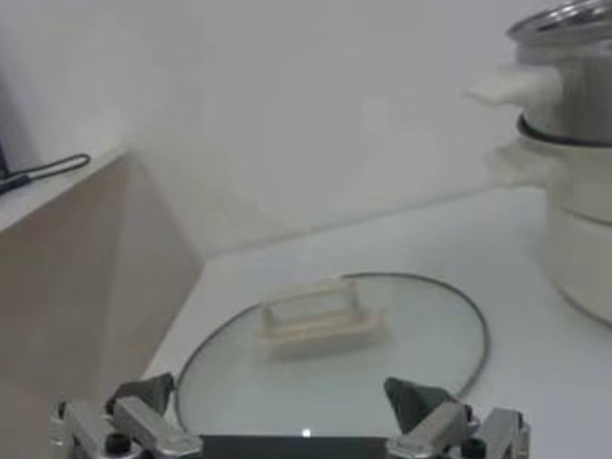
the surface at (x=137, y=18) depth estimate (mm): 732
the surface at (x=432, y=156) distance to camera (mm): 751
the surface at (x=246, y=368) depth from viewpoint (mm): 508
the surface at (x=583, y=223) distance to camera (mm): 400
